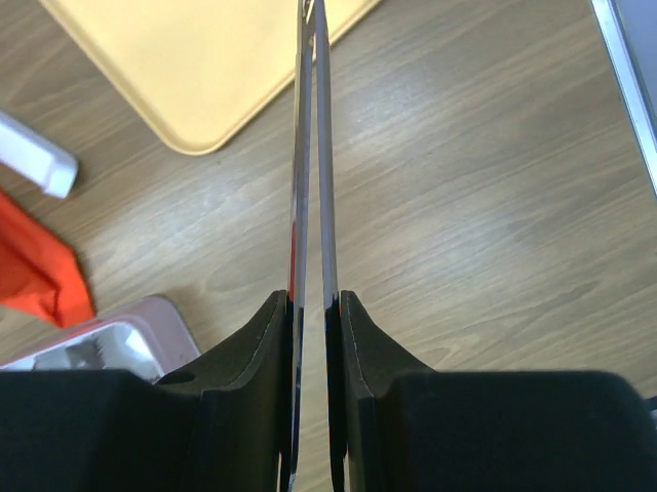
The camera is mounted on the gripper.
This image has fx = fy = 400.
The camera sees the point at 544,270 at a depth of 0.334 metres.
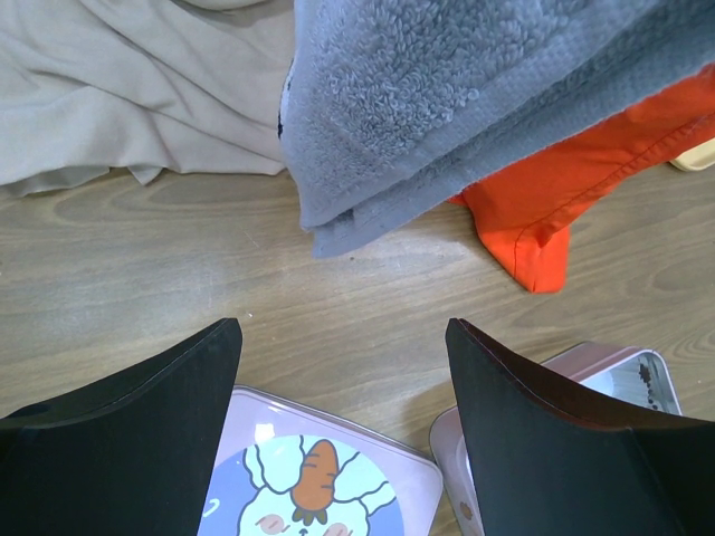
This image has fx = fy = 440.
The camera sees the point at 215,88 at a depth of 0.291 metres.
